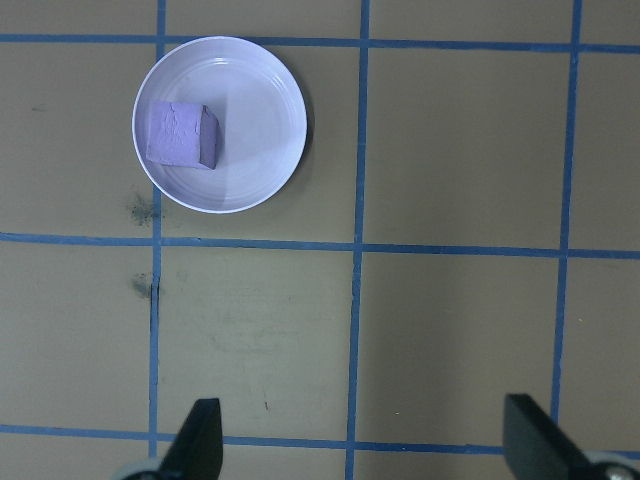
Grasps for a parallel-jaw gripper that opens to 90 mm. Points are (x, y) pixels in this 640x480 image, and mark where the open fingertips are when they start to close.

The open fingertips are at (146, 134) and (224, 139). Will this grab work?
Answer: Yes

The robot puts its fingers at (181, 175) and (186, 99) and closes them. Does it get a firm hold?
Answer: Yes

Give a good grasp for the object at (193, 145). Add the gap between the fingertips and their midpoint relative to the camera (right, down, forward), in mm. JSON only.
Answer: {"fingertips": [[168, 174], [200, 101]], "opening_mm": 90, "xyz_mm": [-157, -111, 516]}

